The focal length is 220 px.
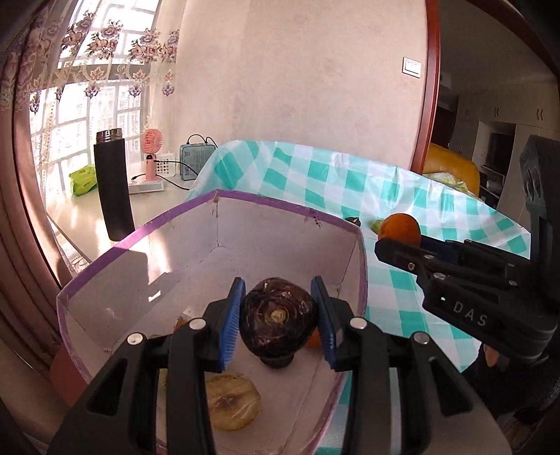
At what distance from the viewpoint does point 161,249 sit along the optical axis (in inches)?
10.69

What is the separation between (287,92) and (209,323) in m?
1.073

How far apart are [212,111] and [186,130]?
175mm

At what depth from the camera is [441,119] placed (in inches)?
121.27

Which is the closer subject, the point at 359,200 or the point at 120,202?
the point at 120,202

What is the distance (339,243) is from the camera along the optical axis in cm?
31.9

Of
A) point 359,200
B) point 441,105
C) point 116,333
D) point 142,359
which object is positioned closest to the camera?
point 142,359

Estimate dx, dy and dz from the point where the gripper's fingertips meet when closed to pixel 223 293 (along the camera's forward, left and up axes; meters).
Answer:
(0.183, 0.085, -0.061)

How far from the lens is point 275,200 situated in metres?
0.341

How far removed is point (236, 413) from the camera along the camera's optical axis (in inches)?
5.50

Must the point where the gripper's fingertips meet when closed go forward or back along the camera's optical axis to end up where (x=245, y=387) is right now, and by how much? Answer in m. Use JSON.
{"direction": "forward", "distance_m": 0.035}

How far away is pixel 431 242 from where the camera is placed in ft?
0.484

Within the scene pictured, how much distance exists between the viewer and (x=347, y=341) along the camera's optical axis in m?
0.068

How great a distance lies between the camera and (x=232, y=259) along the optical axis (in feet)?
1.248

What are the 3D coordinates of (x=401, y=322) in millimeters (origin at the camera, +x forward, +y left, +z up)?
(286, -198, -149)

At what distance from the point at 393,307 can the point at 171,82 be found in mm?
1174

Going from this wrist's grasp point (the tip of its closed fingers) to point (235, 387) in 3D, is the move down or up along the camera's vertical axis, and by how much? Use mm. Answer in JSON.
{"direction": "down", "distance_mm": 115}

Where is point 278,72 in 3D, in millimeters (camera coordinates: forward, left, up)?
(848, 3, 766)

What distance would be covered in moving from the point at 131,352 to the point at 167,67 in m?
1.134

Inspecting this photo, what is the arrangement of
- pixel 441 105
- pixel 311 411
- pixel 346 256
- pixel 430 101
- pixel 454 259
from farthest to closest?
1. pixel 441 105
2. pixel 430 101
3. pixel 346 256
4. pixel 311 411
5. pixel 454 259

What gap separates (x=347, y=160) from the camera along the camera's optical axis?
0.596 meters

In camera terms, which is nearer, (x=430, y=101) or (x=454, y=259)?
(x=454, y=259)

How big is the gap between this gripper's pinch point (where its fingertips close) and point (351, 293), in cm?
14.8

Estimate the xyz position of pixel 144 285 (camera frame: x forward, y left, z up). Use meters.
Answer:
(0.248, 0.185, -0.075)

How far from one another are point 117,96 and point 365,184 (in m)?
1.079

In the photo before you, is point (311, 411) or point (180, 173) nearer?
point (311, 411)

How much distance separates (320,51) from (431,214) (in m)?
0.853
